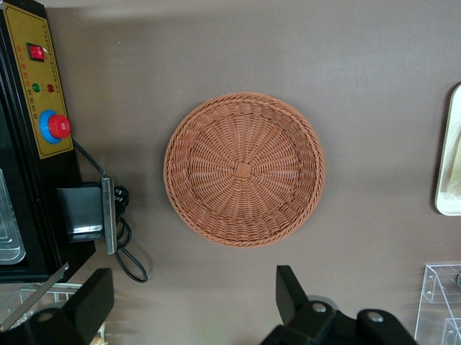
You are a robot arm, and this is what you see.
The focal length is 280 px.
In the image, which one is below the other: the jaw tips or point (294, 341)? Point (294, 341) appears below the jaw tips in the image.
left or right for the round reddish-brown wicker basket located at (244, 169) Right.
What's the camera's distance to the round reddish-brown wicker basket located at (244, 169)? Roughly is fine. About 22 in from the camera.
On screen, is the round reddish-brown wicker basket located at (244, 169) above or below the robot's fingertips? The round reddish-brown wicker basket located at (244, 169) appears above the robot's fingertips in the photo.
